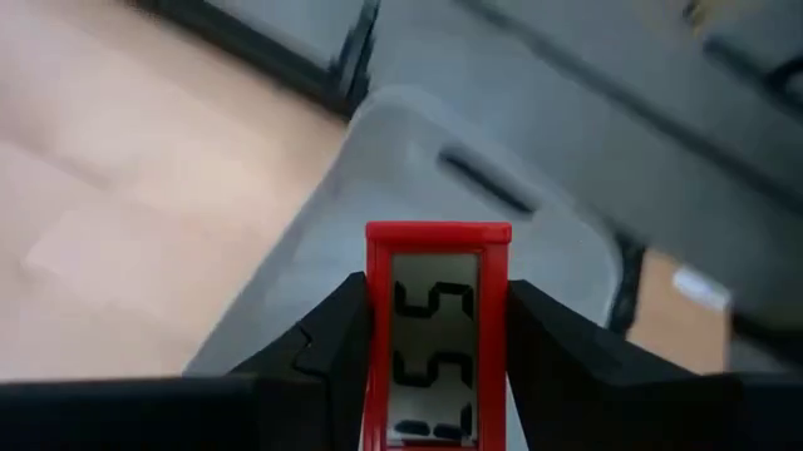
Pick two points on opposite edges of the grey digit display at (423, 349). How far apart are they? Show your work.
True size: about 1.9 cm
Edges: (391, 349), (476, 351)
Size in pixels = sqrt((476 - 391)^2 + (351 - 349)^2) = 85 px
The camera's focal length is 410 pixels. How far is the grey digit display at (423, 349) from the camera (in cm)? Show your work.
Depth = focal length * true size / size in pixels = 410 * 1.9 / 85 = 9.2 cm
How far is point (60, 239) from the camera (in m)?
0.191
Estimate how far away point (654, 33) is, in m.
1.888
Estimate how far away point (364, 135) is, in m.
0.186
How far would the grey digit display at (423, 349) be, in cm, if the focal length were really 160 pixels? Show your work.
Depth = focal length * true size / size in pixels = 160 * 1.9 / 85 = 3.6 cm
